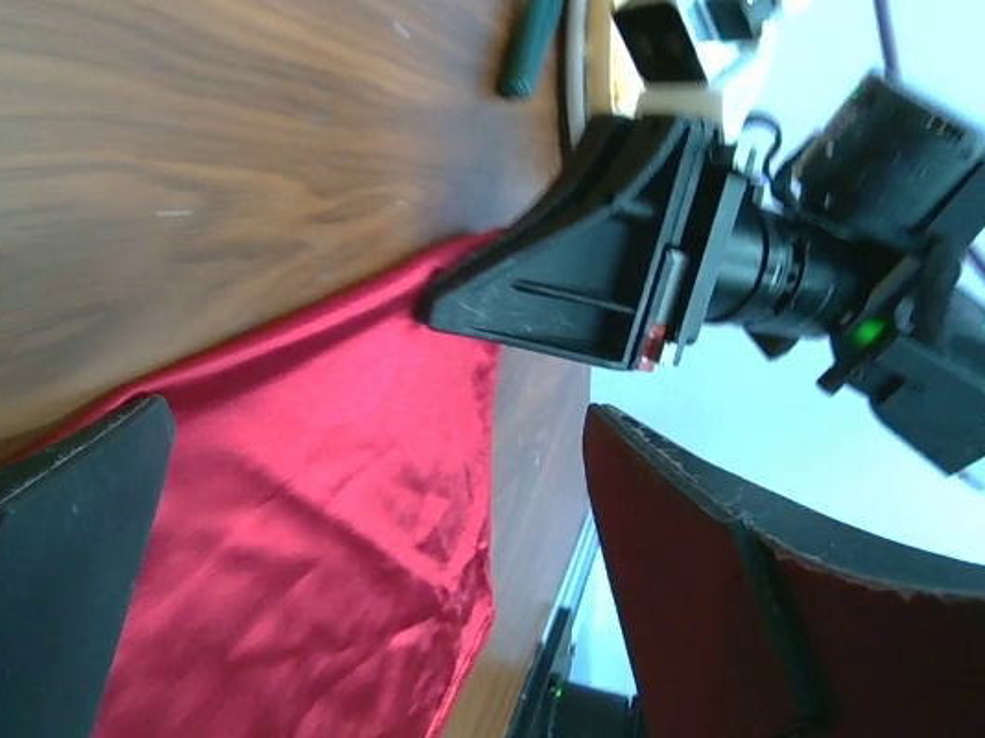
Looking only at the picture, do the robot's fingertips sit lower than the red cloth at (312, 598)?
No.
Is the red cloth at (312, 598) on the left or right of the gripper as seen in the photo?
Easy: left.
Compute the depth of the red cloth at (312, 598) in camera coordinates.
220 mm or so.
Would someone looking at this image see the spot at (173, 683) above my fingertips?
No.
